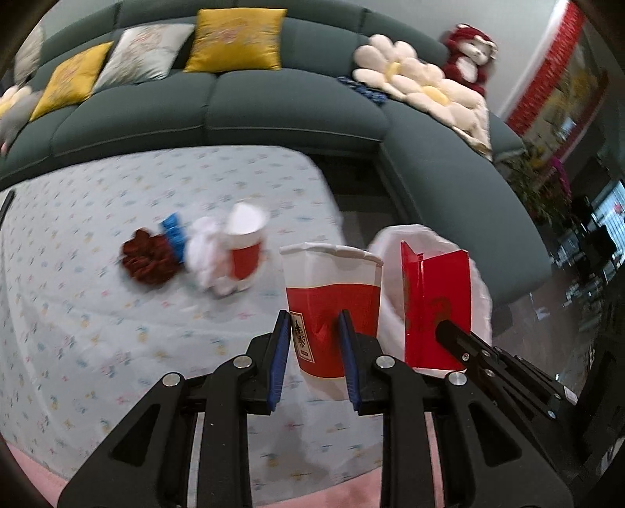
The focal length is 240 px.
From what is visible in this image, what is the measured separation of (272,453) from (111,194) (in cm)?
44.6

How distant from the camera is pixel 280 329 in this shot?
9.9cm

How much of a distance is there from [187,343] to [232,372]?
198 mm

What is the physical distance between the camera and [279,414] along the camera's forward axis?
21.0cm

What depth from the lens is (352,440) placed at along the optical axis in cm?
20.7

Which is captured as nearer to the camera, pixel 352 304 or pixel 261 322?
pixel 352 304

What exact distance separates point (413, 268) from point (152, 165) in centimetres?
44.6

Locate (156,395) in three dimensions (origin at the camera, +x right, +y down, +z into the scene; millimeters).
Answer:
(-51, 46, 55)

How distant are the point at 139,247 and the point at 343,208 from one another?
89.0 centimetres

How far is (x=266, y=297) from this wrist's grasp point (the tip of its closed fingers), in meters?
0.161

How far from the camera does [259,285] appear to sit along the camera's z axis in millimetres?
287

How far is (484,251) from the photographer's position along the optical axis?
0.552m

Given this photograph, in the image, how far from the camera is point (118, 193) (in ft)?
0.979

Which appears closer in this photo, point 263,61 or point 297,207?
point 297,207

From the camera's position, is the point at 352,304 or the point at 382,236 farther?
the point at 382,236

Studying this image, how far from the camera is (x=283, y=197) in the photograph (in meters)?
0.375

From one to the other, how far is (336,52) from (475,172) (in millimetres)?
922

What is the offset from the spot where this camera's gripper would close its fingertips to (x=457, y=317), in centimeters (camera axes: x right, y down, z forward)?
(10.2, 1.0, 1.3)

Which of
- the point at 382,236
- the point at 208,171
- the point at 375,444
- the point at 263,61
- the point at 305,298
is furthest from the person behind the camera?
the point at 263,61

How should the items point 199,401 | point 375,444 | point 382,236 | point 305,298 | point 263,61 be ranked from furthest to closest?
1. point 263,61
2. point 382,236
3. point 375,444
4. point 305,298
5. point 199,401

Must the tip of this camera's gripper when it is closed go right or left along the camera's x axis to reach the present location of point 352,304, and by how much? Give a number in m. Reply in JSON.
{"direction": "right", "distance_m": 0.020}

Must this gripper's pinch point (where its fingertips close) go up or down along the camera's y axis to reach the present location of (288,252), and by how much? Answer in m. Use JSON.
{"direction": "up", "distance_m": 0.035}

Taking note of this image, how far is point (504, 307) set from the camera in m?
0.999

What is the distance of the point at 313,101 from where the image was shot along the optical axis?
743 millimetres

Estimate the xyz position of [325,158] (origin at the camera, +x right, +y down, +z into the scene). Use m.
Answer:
(0.058, -0.483, 1.160)

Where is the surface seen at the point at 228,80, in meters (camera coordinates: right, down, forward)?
(-0.335, -0.678, 0.720)

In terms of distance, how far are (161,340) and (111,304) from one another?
0.088m
